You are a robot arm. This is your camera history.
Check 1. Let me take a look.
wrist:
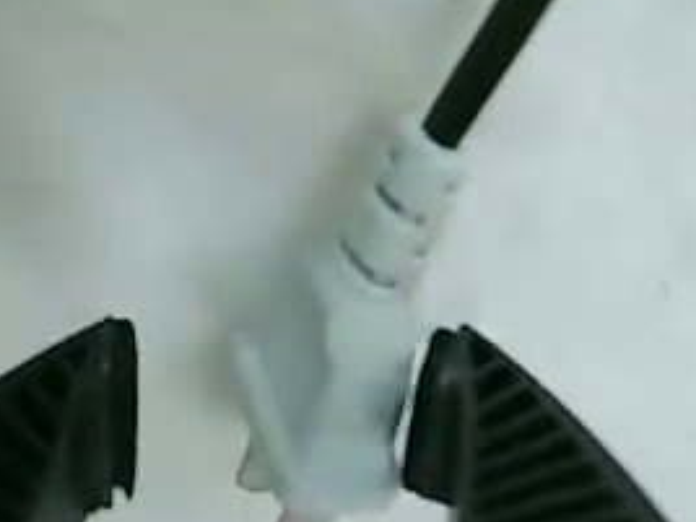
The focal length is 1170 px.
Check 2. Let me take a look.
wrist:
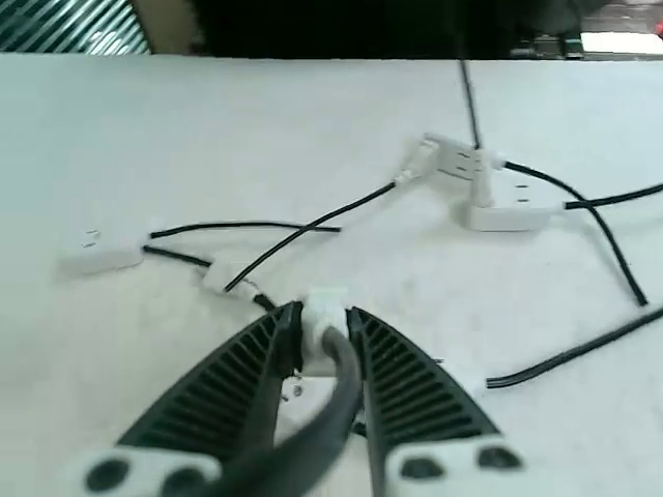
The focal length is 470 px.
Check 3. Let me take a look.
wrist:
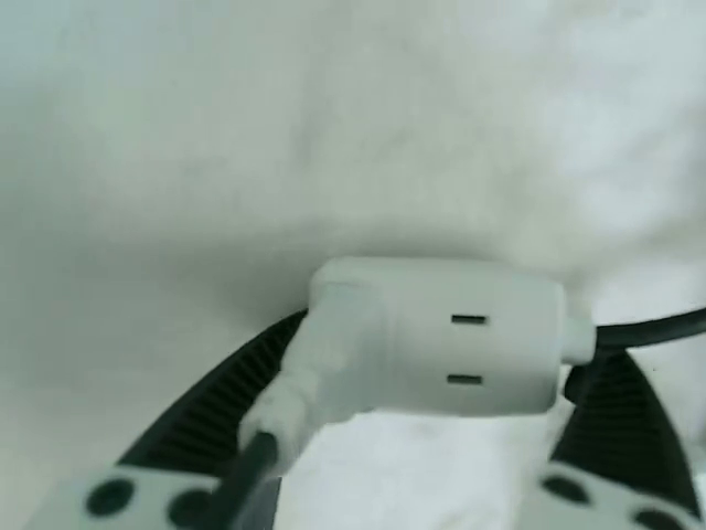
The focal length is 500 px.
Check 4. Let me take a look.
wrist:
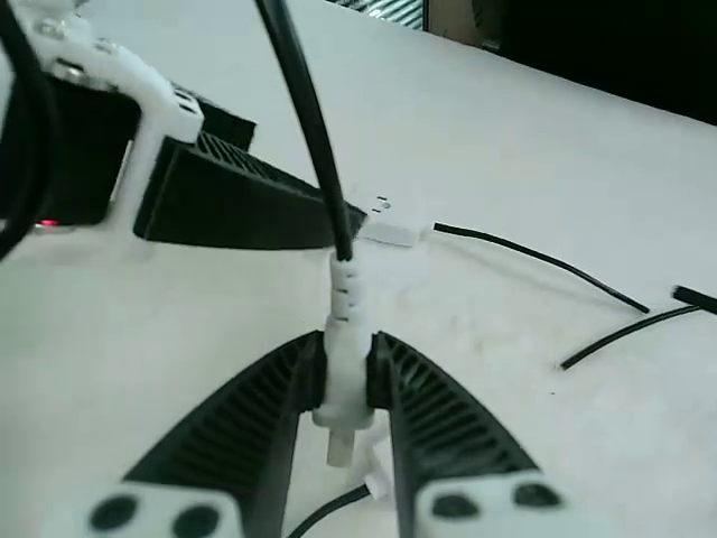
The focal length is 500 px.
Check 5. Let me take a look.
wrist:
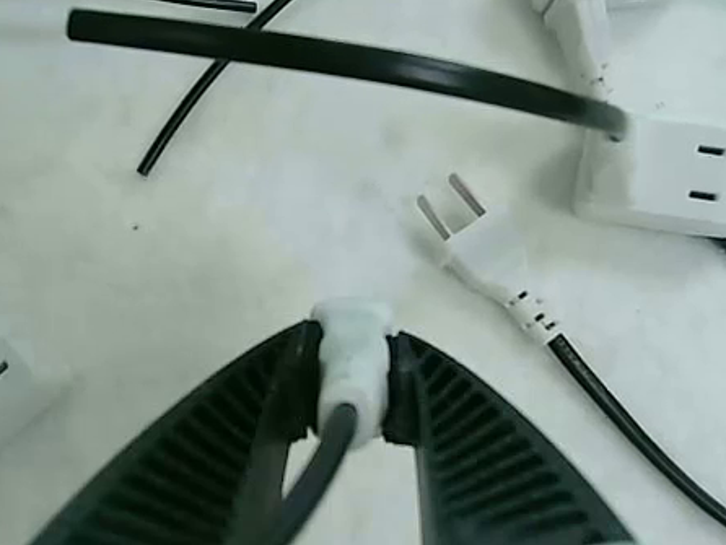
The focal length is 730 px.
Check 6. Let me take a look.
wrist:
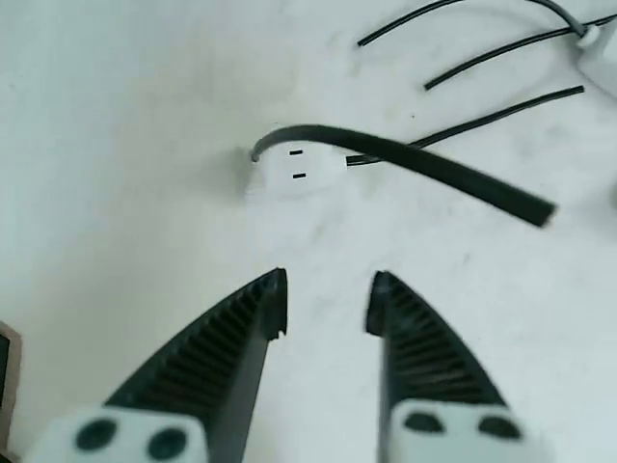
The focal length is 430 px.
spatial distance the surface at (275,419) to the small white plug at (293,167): 134 mm
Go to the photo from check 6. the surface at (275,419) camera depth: 231 mm
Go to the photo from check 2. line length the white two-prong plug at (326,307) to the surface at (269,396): 32 mm
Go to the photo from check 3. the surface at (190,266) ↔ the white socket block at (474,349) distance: 68 mm
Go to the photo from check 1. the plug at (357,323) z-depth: 127 mm
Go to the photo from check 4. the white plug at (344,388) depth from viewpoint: 129 mm
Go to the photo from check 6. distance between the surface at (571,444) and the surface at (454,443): 224 mm
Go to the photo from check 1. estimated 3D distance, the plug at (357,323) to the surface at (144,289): 29 mm
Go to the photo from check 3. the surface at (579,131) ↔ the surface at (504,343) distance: 49 mm
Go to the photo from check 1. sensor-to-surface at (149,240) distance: 135 mm
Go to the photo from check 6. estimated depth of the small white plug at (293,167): 233 mm
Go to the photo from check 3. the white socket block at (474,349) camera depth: 118 mm
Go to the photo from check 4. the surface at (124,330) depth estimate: 284 mm
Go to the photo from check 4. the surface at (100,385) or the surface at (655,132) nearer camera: the surface at (100,385)
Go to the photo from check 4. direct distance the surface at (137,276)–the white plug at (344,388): 224 mm
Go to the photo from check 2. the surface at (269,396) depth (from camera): 104 mm
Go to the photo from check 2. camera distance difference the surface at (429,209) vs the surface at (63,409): 60 mm
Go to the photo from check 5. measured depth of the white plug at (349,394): 118 mm
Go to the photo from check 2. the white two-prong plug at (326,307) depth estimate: 129 mm
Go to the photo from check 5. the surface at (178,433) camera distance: 103 mm
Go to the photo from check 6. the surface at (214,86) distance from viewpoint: 231 mm
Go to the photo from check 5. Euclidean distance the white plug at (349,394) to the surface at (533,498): 37 mm
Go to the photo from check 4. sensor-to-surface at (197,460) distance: 83 mm
